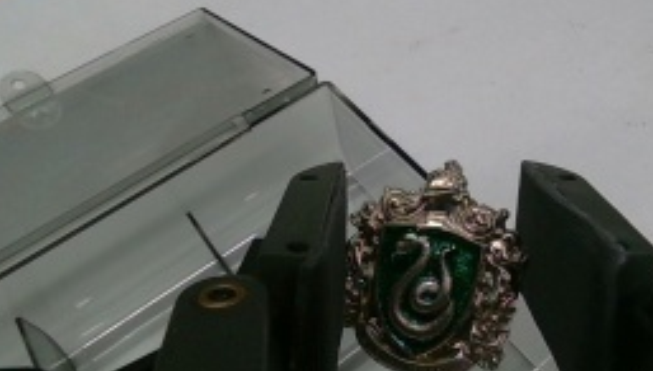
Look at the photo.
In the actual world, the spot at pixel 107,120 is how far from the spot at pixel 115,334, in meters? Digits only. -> 0.103
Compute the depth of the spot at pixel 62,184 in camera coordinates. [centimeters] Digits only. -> 24.2
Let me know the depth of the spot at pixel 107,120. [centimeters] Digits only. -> 25.9
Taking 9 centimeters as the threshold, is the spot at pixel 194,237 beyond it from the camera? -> yes
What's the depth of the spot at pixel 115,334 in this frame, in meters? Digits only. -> 0.199
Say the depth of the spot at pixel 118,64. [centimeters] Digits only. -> 28.1
